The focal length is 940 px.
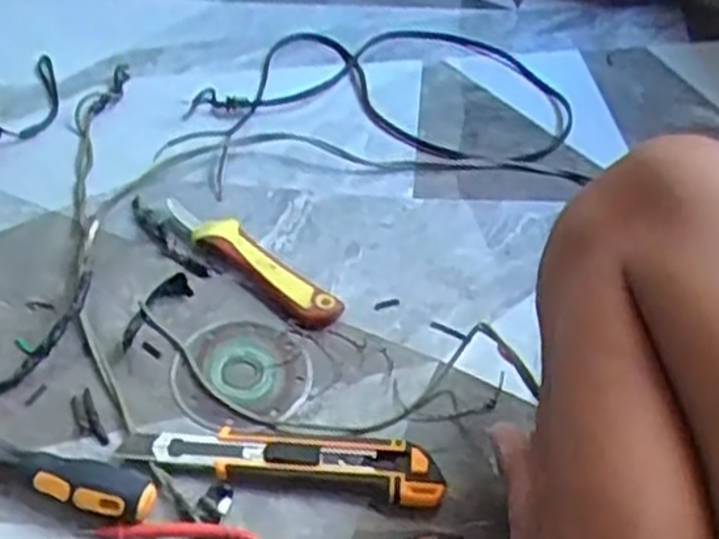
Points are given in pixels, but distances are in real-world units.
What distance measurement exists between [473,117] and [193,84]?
0.25 metres

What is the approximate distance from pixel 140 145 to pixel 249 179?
0.09 metres

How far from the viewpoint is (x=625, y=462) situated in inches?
16.76

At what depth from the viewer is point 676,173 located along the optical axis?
46.6 cm

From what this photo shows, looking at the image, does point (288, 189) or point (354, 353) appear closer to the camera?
point (354, 353)

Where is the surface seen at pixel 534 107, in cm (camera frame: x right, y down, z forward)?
(15.5, -14.3, 82.9)

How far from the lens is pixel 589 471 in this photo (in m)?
0.43

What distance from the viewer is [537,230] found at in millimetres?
745

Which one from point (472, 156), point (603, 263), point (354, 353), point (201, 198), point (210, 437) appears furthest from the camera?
point (472, 156)

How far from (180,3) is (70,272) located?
339 mm

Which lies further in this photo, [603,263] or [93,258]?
[93,258]

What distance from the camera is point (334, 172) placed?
75.5 centimetres

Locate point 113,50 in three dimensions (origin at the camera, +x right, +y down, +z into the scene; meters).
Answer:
(-0.221, -0.197, 0.841)

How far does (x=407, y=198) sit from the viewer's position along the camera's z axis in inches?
29.84

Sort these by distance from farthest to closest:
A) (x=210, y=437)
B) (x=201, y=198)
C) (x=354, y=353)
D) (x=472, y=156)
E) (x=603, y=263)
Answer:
(x=472, y=156) > (x=201, y=198) > (x=354, y=353) > (x=210, y=437) > (x=603, y=263)

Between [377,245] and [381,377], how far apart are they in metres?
0.12

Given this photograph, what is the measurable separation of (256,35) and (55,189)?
24.5cm

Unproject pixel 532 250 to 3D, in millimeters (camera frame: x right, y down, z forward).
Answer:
(135, -15, 731)

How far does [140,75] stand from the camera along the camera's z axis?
0.81m

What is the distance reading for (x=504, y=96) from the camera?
2.760 feet

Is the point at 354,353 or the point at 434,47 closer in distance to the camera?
the point at 354,353

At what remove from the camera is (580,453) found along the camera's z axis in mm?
433

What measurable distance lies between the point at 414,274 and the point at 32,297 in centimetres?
27.3
